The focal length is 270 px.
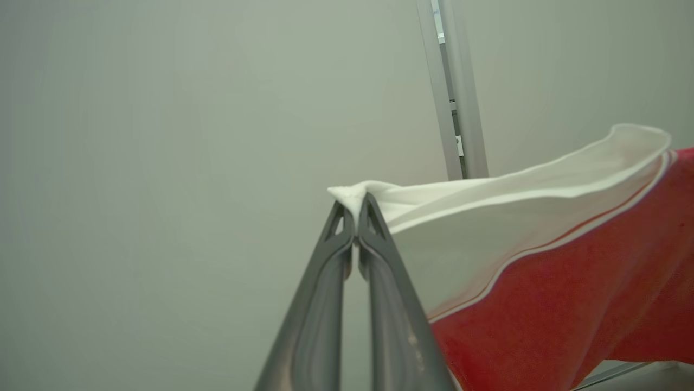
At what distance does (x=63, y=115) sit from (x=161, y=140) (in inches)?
6.77

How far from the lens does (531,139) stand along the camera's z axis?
0.511m

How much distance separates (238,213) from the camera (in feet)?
1.565

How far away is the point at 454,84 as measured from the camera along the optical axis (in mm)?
492

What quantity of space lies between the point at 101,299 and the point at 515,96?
0.870m

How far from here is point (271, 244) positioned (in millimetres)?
486

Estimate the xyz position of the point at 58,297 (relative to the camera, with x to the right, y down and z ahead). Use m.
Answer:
(-0.538, 0.205, 0.453)

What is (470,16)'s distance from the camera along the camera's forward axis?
48.5 cm

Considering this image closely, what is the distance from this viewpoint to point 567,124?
1.684 feet

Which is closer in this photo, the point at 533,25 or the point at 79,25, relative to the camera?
the point at 79,25

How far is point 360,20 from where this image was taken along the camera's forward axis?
1.530 feet

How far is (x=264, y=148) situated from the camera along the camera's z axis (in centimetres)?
47.2

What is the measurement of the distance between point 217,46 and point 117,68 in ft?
0.568

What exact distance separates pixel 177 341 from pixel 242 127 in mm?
422

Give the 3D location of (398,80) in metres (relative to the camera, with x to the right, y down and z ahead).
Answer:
(0.091, -0.196, 0.483)

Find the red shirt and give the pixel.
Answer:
[569,293]
